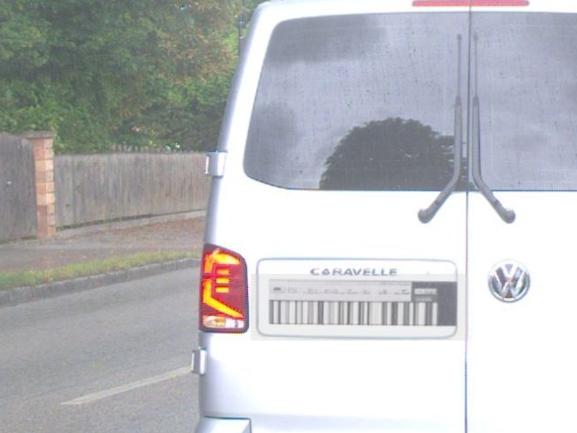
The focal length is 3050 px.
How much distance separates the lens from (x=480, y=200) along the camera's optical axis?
9.58 metres

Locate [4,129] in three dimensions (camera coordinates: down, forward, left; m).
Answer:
(-1.13, 39.93, 3.73)

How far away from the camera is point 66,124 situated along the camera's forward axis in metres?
41.5

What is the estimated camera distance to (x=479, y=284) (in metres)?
9.54

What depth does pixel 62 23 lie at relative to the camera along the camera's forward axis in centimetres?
4038

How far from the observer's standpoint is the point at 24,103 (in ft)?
133

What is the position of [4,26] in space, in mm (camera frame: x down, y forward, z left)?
(-2445, 39405, 3685)

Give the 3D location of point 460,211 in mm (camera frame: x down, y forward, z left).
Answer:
(-16, 9580, -542)

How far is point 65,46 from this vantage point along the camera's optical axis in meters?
40.2

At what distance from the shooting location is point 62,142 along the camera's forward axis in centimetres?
4089

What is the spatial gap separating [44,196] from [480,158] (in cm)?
3028

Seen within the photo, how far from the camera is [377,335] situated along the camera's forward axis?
965cm

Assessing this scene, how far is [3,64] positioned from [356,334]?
98.0 ft

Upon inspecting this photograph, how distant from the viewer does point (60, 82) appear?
41337 mm
